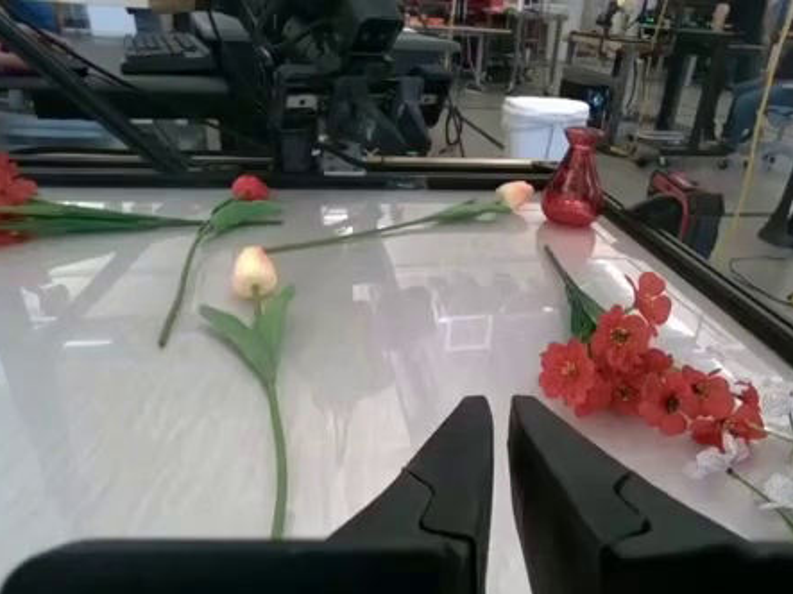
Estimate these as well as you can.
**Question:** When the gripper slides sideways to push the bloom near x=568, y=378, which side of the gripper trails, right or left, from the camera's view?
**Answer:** Left.

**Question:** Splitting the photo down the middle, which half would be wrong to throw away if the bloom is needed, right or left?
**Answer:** Right.

